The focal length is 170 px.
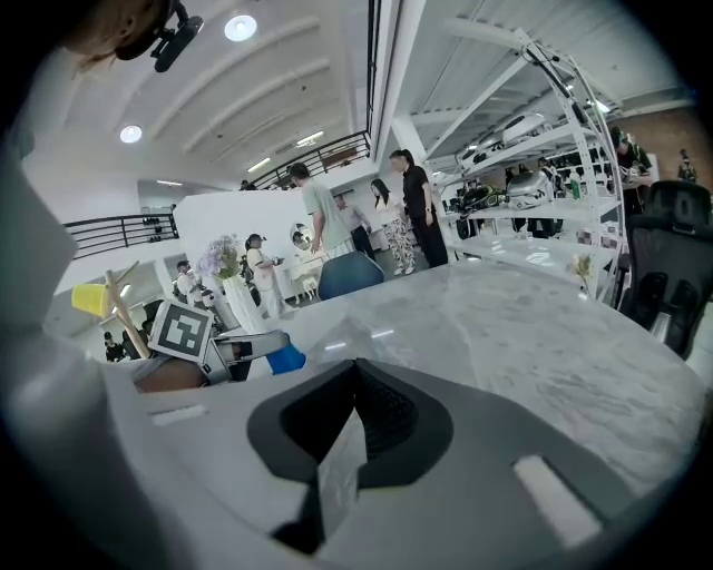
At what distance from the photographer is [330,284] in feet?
3.644

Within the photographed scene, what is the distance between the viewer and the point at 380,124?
234.3 centimetres

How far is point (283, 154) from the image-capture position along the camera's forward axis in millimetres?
5998

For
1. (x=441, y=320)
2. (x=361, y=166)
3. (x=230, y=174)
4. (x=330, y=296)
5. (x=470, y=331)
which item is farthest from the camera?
(x=230, y=174)

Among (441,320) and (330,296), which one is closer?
(441,320)

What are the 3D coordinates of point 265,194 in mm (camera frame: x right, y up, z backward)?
(-1947, 1777, -3128)

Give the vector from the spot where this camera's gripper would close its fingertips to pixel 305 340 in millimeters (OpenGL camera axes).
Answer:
(-116, -97, -276)

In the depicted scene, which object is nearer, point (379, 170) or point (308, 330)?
point (308, 330)

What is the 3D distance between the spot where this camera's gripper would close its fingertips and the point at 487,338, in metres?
0.212

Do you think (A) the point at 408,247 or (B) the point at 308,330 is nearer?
(B) the point at 308,330

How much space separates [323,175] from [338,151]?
0.931 meters

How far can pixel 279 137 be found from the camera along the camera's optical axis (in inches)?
206.53

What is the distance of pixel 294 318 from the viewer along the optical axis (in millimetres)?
545

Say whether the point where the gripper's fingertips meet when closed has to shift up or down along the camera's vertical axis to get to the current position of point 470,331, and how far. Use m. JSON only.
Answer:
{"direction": "down", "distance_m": 0.029}

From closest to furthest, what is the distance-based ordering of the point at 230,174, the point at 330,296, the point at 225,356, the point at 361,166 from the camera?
1. the point at 225,356
2. the point at 330,296
3. the point at 361,166
4. the point at 230,174

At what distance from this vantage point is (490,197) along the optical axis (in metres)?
1.401

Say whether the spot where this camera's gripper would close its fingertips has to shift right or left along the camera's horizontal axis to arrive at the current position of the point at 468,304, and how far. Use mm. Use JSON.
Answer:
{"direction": "right", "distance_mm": 218}

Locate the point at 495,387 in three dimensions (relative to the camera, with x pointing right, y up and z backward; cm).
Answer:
(14.6, -11.7, -13.0)

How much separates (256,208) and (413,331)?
156.35 inches

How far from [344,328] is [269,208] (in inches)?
145.53

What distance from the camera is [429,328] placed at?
0.270 metres

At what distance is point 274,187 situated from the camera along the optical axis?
4.512 m

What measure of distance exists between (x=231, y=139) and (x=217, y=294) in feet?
17.746

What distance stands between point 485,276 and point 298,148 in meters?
8.347

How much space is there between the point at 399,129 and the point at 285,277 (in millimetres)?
3365

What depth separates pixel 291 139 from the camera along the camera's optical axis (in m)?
5.704

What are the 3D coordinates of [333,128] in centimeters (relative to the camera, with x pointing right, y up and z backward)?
(-99.1, 628.1, -570.6)
